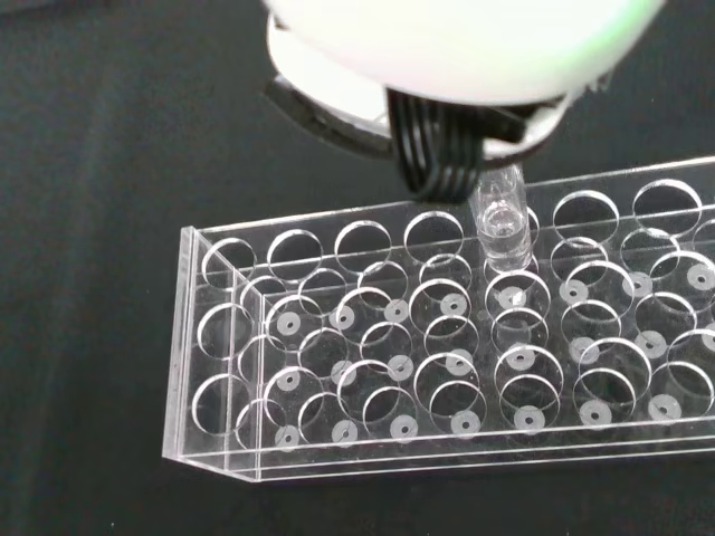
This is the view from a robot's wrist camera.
Work out which of the surface at [79, 362] and the surface at [264, 491] is closer to the camera. Use a full sentence.
The surface at [79, 362] and the surface at [264, 491] differ in depth, and the closer of them is the surface at [264, 491].
Work out which of the surface at [113, 212] and the surface at [571, 216] is closer to the camera. Use a full sentence.
The surface at [113, 212] and the surface at [571, 216] differ in depth, and the closer of them is the surface at [571, 216].
So how far away from us is the surface at [330, 325] in this picture (millimetres)? Use a full sentence.
The camera sees the surface at [330, 325] at a depth of 289 mm.
What's the camera depth reading for the surface at [164, 371] (millimetres)? Use a full sentence.
In this image, the depth of the surface at [164, 371] is roughly 302 mm.
What's the depth to the surface at [476, 345] (millimetres)? Use a full sentence.
From the look of it, the surface at [476, 345] is 272 mm from the camera.
Determine the distance from the surface at [113, 212] to the surface at [264, 491]. [millimetres] Use a full sentence.
Going straight from the surface at [113, 212] to the surface at [264, 491] covers 161 mm.
